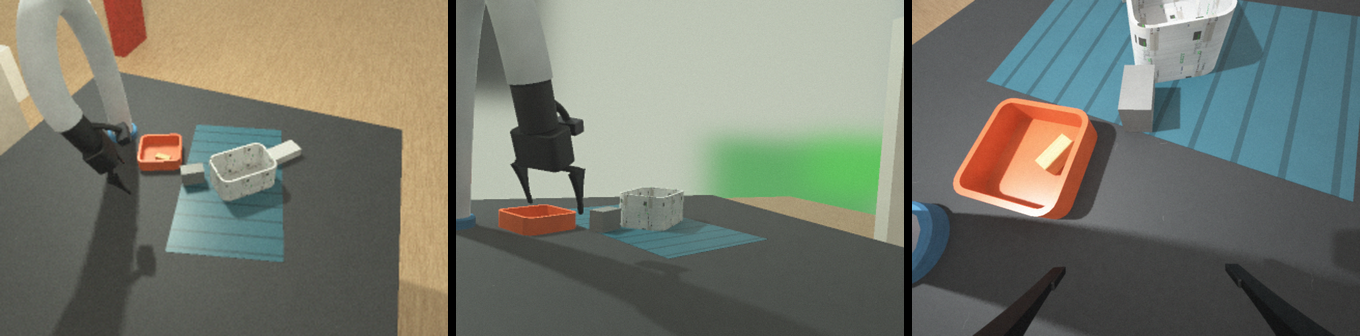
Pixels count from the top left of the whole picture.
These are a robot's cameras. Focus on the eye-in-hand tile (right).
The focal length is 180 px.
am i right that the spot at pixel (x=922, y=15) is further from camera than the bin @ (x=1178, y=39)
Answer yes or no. Yes
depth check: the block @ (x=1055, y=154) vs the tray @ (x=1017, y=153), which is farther The tray is the farther one.
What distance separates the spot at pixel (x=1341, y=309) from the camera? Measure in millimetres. Close to 155mm.
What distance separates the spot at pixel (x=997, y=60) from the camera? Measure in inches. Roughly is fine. Maybe 12in.
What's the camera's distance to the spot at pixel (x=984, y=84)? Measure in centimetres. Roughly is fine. 29cm or so.
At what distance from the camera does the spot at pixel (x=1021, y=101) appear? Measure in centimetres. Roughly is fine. Its depth is about 22cm.
